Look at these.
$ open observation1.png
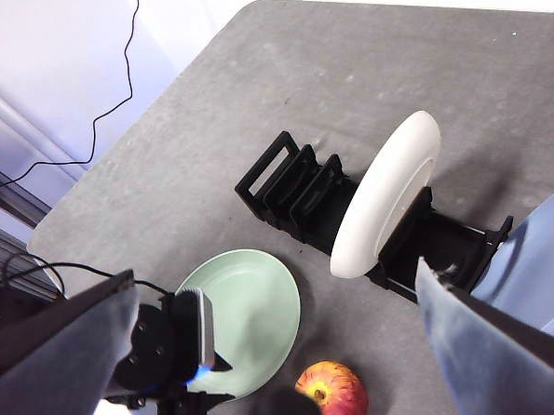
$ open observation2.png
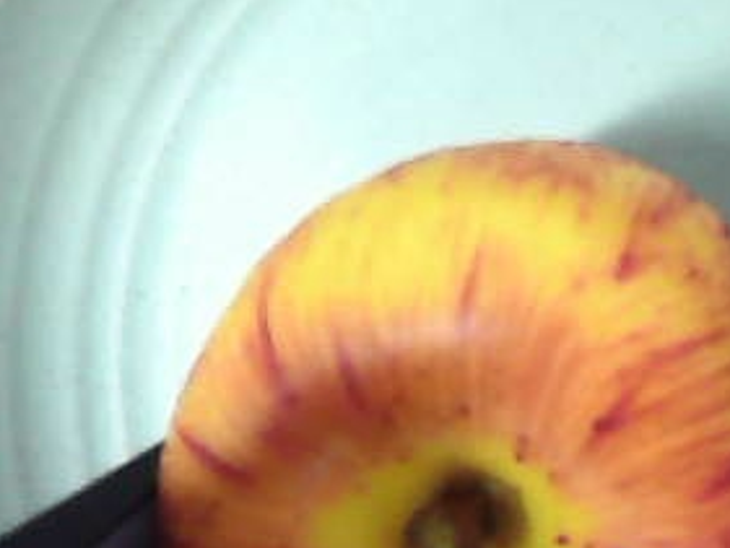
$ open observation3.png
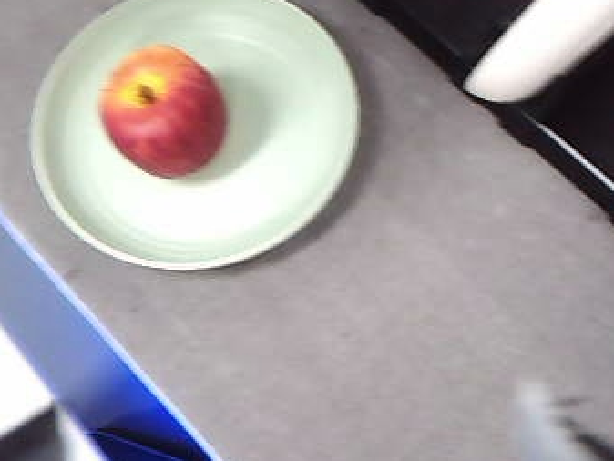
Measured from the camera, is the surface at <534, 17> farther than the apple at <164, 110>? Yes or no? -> No
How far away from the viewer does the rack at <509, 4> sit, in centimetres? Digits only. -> 54.5
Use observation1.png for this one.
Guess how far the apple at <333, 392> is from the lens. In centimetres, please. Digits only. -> 40.9
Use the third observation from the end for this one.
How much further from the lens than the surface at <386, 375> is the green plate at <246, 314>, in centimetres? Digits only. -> 10.5
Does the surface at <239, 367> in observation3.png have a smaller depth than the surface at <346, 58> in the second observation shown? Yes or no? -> No
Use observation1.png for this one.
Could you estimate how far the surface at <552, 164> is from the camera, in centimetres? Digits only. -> 51.7
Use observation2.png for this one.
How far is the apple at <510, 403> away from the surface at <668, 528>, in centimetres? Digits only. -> 1.7
